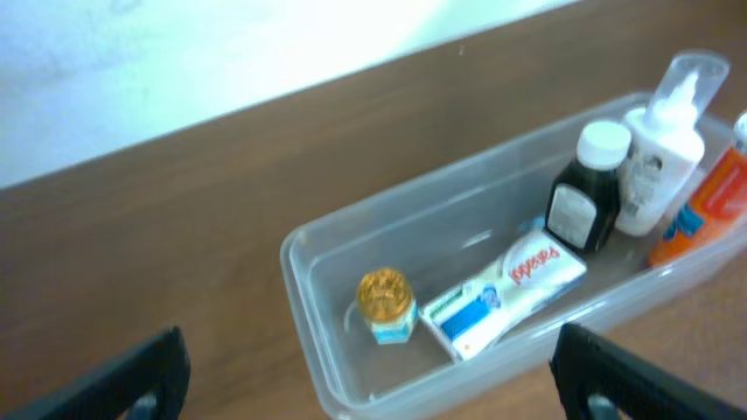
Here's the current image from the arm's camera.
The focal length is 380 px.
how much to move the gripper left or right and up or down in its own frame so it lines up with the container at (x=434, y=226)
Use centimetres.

Right 5.0 cm, then down 7.8 cm.

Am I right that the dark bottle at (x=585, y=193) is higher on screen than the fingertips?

Yes.

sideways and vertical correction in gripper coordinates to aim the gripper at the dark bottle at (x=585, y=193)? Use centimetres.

Right 15.6 cm, then down 3.9 cm.

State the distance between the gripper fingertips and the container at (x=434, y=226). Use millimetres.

226 mm.

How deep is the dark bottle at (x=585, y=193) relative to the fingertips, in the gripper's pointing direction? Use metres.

0.187 m.

